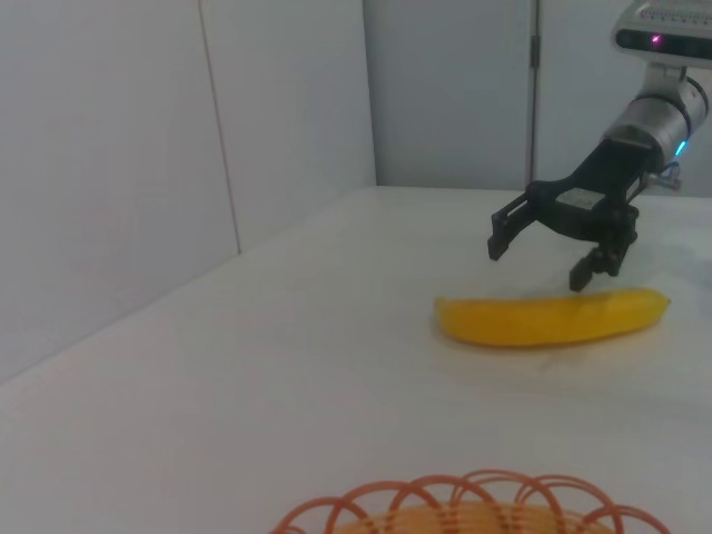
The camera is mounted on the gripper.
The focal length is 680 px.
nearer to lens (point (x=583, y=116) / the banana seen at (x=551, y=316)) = The banana seen at (x=551, y=316)
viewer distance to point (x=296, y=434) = 454 mm
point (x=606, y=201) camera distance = 517 mm
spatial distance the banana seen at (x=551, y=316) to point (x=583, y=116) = 526 mm
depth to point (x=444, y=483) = 393 mm
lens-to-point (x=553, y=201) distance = 532 mm
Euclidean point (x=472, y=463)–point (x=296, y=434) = 118 mm
